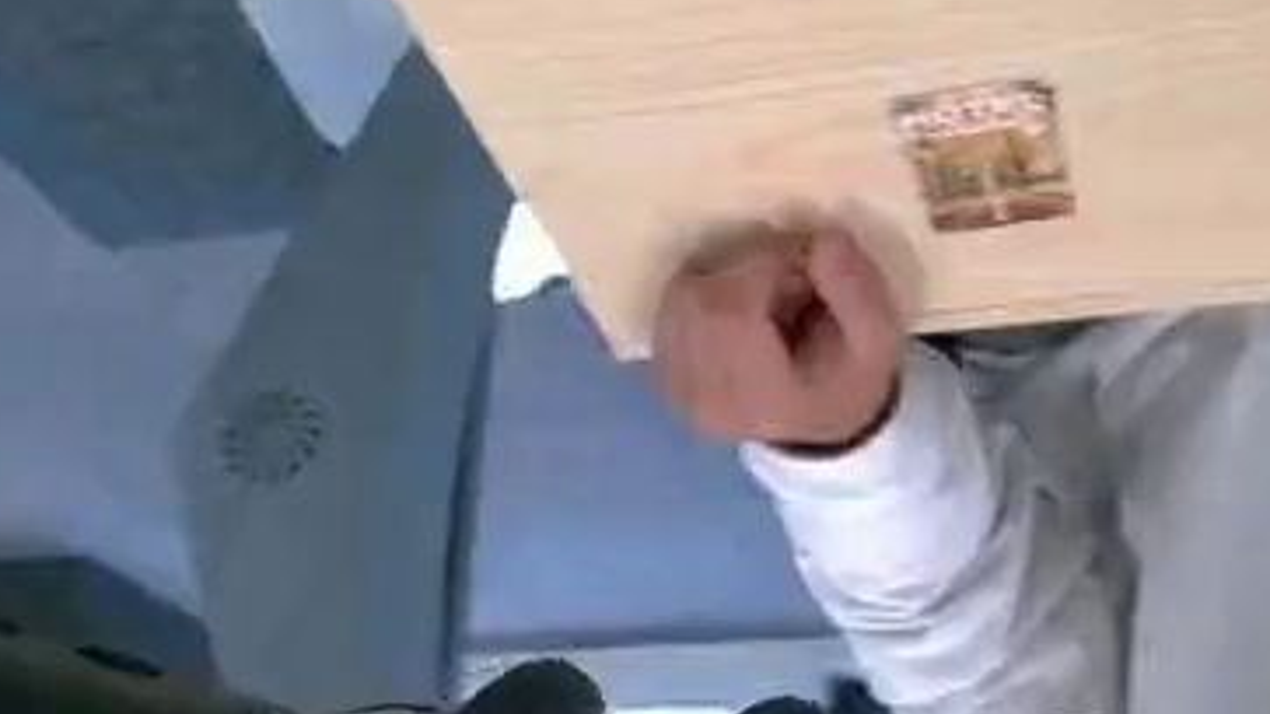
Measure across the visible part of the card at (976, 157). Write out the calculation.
Actual size ≈ 5.4 cm
Edges: (909, 171), (1060, 141)
Size in pixels = √((1060 - 909)² + (171 - 141)²) = 154 px
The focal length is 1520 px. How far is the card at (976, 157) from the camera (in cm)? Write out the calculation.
Depth = focal length × actual size / size in pixels = 1520 × 5.4 / 154 = 53.3 cm
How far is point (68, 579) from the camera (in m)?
3.13
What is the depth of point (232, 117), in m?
1.71
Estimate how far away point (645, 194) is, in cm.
55.8
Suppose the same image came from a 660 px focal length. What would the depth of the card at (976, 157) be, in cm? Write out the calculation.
Depth = focal length × actual size / size in pixels = 660 × 5.4 / 154 = 23.1 cm
